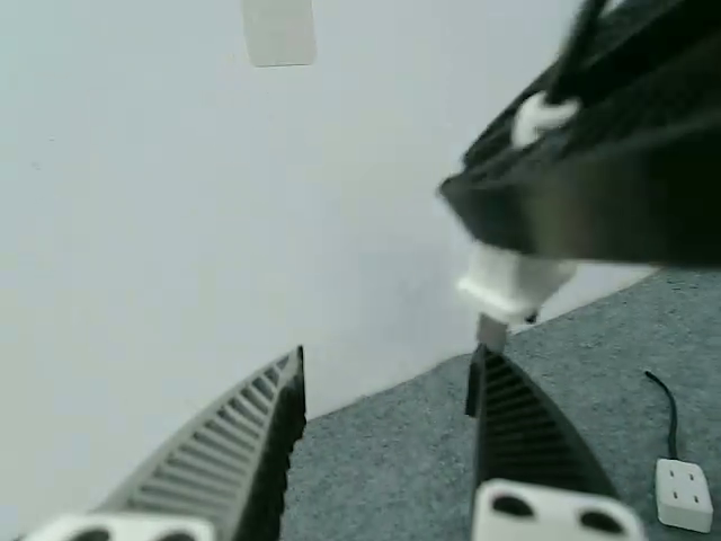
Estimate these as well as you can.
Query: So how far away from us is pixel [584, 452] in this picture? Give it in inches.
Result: 3.4 inches
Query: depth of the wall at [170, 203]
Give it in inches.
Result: 15.8 inches
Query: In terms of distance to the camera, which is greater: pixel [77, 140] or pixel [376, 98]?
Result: Pixel [376, 98]
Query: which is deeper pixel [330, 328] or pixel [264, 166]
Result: Pixel [330, 328]
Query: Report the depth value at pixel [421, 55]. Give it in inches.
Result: 18.3 inches
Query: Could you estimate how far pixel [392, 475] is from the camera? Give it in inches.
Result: 16.7 inches
